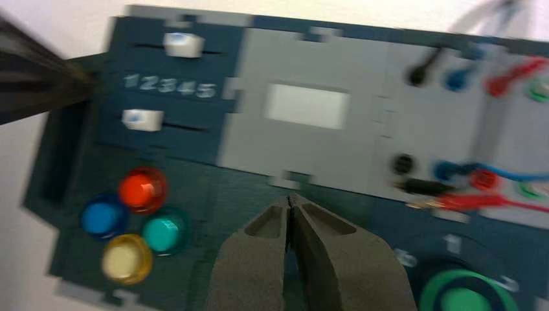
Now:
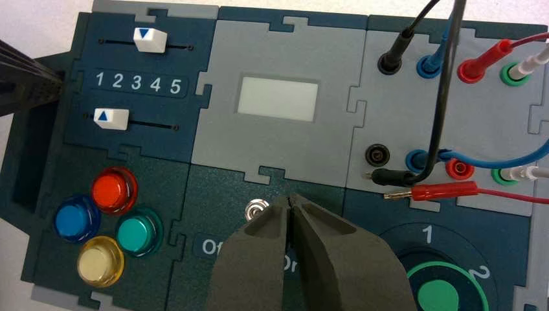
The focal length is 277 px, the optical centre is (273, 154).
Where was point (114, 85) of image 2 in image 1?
[144, 87]
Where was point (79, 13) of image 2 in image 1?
[113, 17]
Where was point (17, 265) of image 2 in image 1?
[44, 259]
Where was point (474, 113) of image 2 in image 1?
[500, 127]
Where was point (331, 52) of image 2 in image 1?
[360, 63]
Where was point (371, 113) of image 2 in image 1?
[398, 123]
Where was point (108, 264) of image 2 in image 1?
[134, 262]
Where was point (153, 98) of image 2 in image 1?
[182, 102]
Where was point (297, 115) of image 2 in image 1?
[325, 123]
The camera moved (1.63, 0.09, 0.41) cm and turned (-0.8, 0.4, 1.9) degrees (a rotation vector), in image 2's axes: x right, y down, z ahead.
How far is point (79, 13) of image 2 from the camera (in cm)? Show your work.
Match in image 1: (113, 17)
Lens distortion: small
With the camera's turn undone = (113, 17) rotated by (0.8, -0.4, -1.9) degrees = (105, 17)
Disparity in x = 105 - 79 = 26 px
Pixels from centre = 105 - 273 = -168 px
Depth = (focal length * move right - pixels from centre * move ahead) / disparity = (277 * 1.63 - (-168) * 0.41) / 26 = (451.51 - (-68.88)) / 26 = 520.39 / 26 = 20.0 cm
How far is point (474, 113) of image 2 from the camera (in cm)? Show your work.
Match in image 1: (500, 127)
Lens distortion: small
With the camera's turn undone = (500, 127) rotated by (0.8, -0.4, -1.9) degrees = (496, 116)
Disparity in x = 496 - 474 = 22 px
Pixels from centre = 496 - 273 = 223 px
Depth = (focal length * move right - pixels from centre * move ahead) / disparity = (277 * 1.63 - 223 * 0.41) / 22 = (451.51 - 91.43) / 22 = 360.08 / 22 = 16.4 cm
